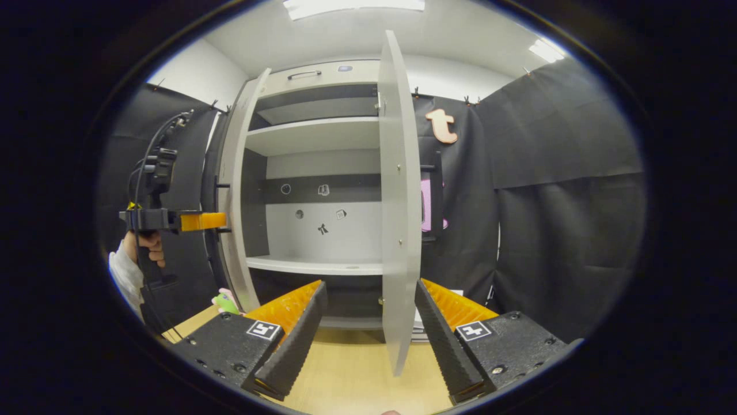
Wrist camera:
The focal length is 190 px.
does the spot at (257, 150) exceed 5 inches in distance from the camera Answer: yes
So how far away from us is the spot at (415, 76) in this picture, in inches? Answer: That's 14.1 inches.
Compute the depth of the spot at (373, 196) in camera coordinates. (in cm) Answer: Maybe 26.0 centimetres.
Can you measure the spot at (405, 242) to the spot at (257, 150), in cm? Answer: My estimate is 24.5 centimetres.
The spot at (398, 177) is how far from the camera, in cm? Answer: I'd say 8.1 centimetres.
